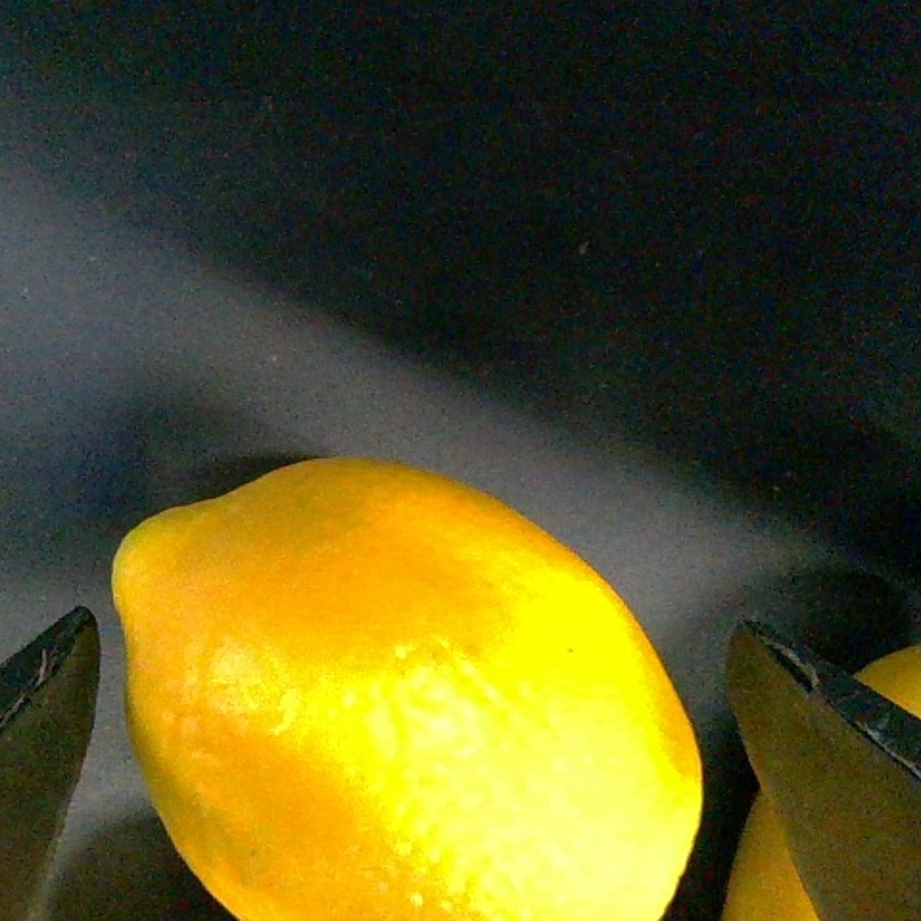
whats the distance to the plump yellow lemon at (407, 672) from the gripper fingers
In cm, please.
2.4

